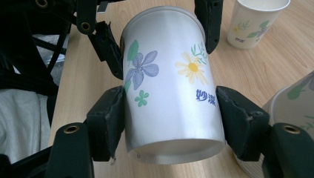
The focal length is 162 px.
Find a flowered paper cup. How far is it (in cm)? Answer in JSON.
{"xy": [172, 85], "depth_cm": 7.4}
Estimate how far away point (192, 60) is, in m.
0.081
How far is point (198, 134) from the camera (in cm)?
6.7
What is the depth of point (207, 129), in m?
0.070
